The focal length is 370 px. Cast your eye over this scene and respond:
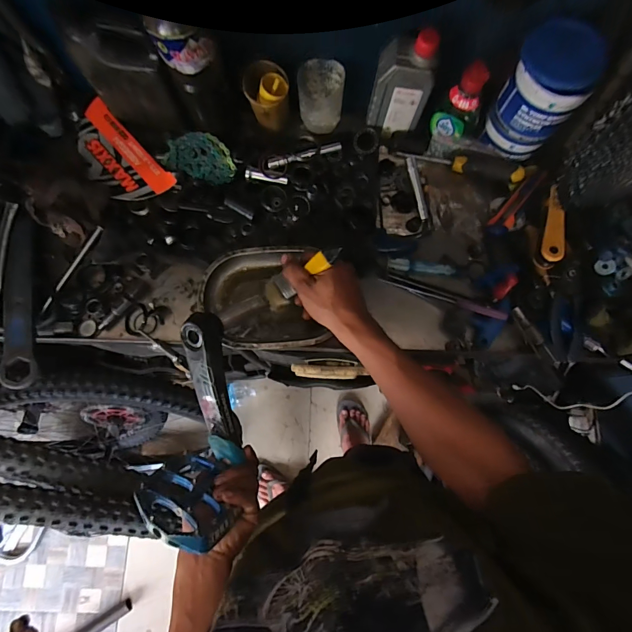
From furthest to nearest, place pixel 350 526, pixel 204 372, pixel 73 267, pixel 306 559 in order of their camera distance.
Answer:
1. pixel 73 267
2. pixel 204 372
3. pixel 350 526
4. pixel 306 559

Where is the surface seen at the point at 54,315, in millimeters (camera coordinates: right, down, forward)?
(-388, 0, 556)

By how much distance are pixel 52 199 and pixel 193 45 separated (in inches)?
12.04

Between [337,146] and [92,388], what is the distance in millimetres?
673

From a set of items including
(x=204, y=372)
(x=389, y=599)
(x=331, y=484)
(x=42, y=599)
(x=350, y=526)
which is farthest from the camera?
(x=42, y=599)

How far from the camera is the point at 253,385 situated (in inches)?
53.50

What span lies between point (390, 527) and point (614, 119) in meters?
0.523

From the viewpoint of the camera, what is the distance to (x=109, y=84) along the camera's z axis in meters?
0.543

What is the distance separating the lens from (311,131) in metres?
0.646

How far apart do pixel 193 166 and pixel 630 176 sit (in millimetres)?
624

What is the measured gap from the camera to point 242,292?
592 millimetres

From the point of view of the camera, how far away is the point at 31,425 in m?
1.020

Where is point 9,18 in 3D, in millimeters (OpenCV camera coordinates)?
(-401, -389, 490)

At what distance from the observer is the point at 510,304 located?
561 millimetres

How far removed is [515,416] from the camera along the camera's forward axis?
1.019 meters

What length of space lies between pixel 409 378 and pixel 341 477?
0.209 meters

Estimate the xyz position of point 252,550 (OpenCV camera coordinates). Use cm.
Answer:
(-6.5, 24.3, 38.7)

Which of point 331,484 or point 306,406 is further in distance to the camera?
point 306,406

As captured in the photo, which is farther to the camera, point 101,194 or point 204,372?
point 101,194

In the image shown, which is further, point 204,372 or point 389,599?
point 204,372

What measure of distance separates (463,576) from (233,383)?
3.838 ft

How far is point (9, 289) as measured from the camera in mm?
534

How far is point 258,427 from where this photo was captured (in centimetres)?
134.8
